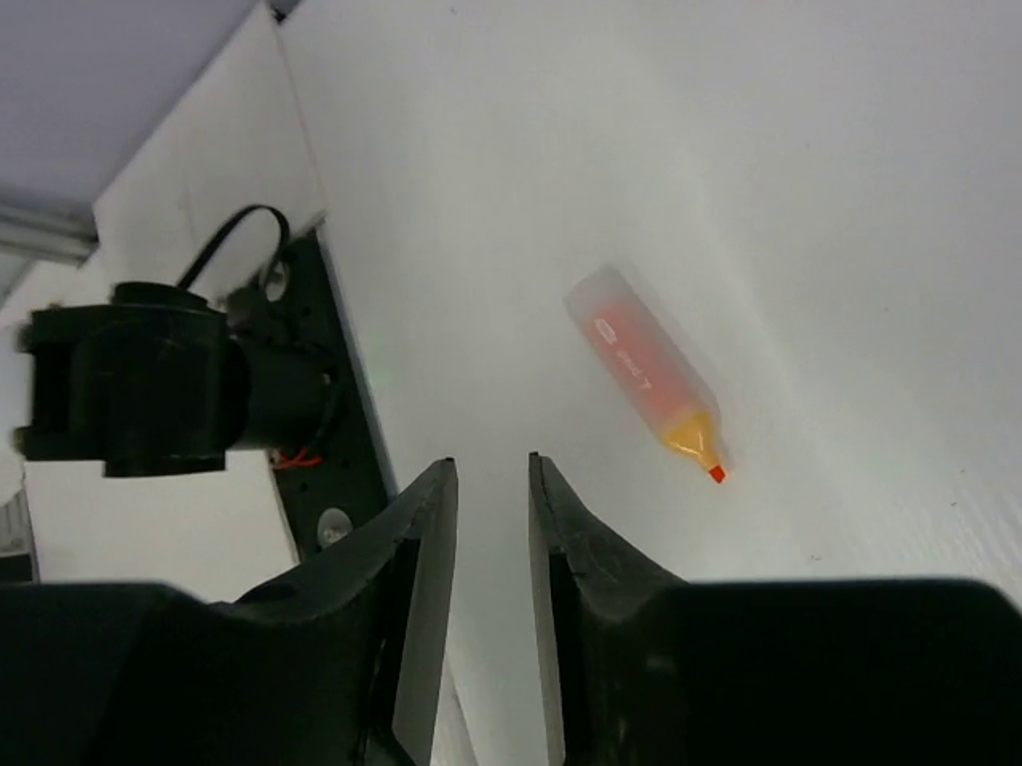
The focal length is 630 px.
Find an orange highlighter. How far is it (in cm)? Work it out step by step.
Location: (633, 347)
Endpoints: (586, 280), (725, 475)
Apparent size = √((725 − 586)² + (475 − 280)²) = 239 px
Real size ≈ 10.9 cm
Depth = focal length × real size ÷ apparent size = 630 × 10.9 ÷ 239 = 28.7 cm
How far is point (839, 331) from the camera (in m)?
0.236
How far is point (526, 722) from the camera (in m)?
0.301
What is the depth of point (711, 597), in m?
0.034
